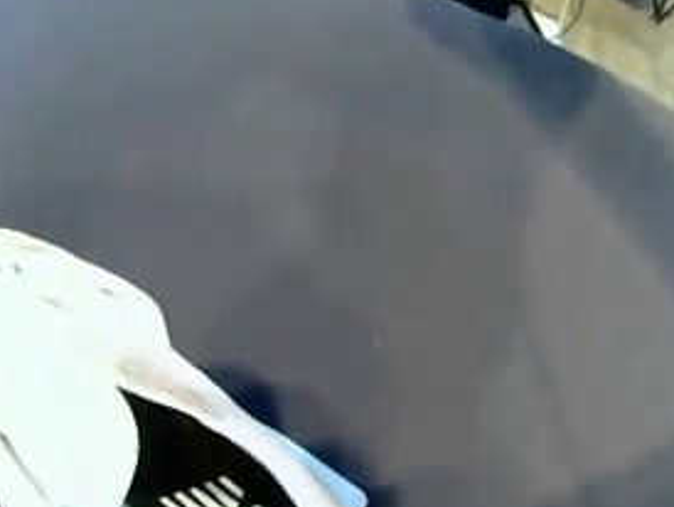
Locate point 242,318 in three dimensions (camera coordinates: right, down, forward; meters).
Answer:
(-0.052, 0.034, 0.282)

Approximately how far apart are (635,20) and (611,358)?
1.929 meters

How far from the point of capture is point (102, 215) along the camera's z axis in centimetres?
29.4

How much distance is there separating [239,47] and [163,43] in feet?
0.188

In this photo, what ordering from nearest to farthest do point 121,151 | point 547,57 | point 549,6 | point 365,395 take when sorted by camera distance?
1. point 365,395
2. point 121,151
3. point 547,57
4. point 549,6

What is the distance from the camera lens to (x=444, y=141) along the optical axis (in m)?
0.341

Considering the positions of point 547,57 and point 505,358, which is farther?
point 547,57

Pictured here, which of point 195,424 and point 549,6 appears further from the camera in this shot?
point 549,6

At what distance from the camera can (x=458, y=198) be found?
32.6 centimetres

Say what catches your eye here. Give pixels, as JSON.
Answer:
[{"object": "shoe", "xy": [57, 395]}]

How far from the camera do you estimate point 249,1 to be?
367 millimetres

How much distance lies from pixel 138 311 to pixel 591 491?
28.5 cm

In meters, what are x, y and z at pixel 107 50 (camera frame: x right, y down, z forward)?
(-0.173, -0.156, 0.338)

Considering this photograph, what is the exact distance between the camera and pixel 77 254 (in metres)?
0.284

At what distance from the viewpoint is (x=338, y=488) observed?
245 millimetres

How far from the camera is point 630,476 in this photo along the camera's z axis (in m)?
0.273

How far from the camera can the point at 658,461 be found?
0.915 feet

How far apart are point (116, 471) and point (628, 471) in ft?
0.979
